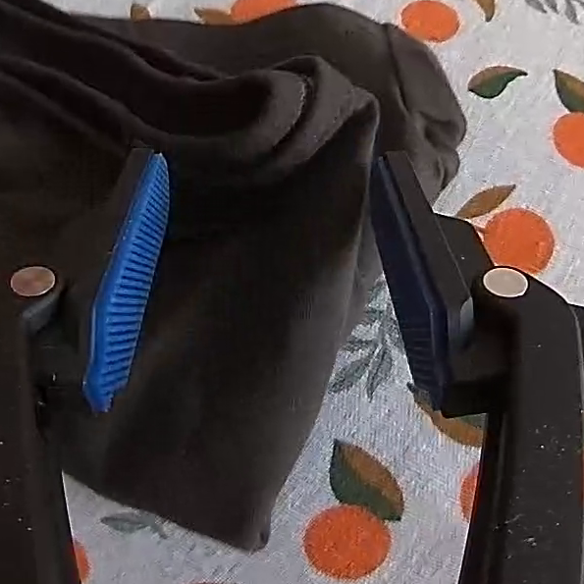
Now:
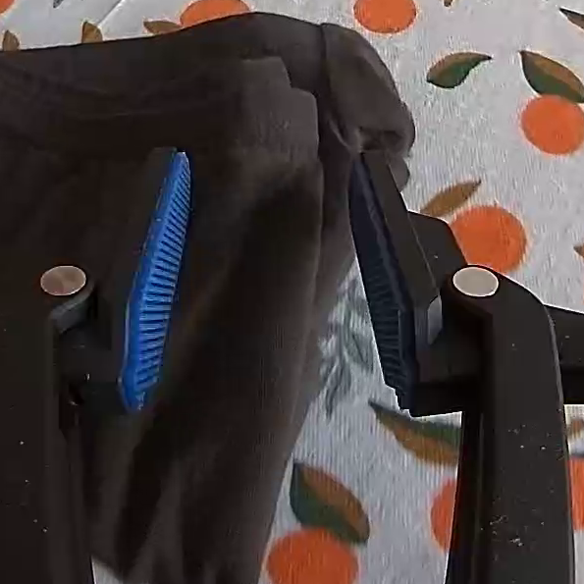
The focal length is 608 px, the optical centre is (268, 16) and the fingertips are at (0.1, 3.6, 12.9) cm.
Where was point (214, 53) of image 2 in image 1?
[281, 40]
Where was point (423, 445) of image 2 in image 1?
[455, 427]
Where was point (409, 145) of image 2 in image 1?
[459, 143]
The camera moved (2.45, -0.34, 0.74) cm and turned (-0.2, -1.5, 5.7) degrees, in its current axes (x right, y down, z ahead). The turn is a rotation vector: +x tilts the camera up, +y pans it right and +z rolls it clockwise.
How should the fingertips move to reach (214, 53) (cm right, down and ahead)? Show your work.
Match in image 1: (281, 40)
Lens distortion: small
With the camera's turn undone = (281, 40) rotated by (0.2, 1.5, -5.7) degrees = (299, 36)
Shift in x = 299 − 214 = 85 px
Pixels from centre = 299 − 268 = 31 px
Depth = (focal length × move right − pixels from centre × move ahead) / shift = (608 × 2.45 − 31 × 0.74) / 85 = (1489.6 − 22.94) / 85 = 1466.66 / 85 = 17.3 cm
Right of the camera = (x − centre x) × depth / focal length = (214 − 268) × 17.3 / 608 = -1.5 cm
Down from the camera = (y − centre y) × depth / focal length = (53 − 16) × 17.3 / 608 = 1.1 cm
From the fingertips = (right, down, depth) − fingertips = (-1.5, 1.1, 17.3) − (0.1, 3.6, 12.9) = (-1.6, -2.5, 4.4) cm
Between the fingers? no
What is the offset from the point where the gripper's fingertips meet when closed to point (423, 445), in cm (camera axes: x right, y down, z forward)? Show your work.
Match in image 1: (455, 427)
Lens distortion: too large to triangulate
Depth by eye ≈ 11.7 cm
Right of the camera ≈ 3.8 cm
Down from the camera ≈ 10.4 cm
From the fingertips = (right, down, depth) − fingertips = (3.8, 10.4, 11.7) − (0.1, 3.6, 12.9) = (3.7, 6.8, -1.2) cm
Between the fingers? no
